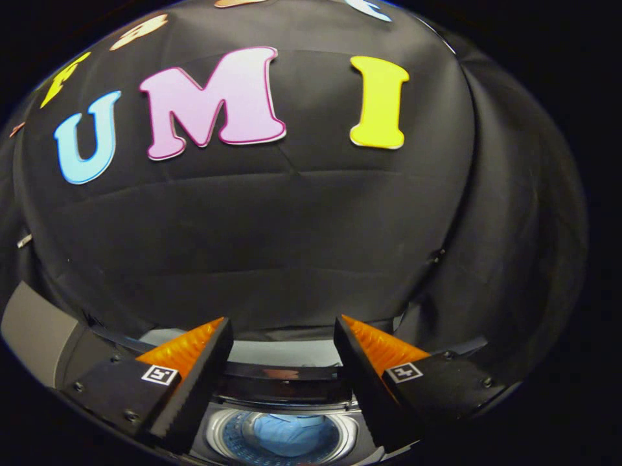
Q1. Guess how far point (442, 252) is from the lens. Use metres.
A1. 0.722 metres.

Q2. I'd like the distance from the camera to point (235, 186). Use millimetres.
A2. 484 millimetres.

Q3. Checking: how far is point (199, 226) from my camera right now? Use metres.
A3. 0.520 metres.

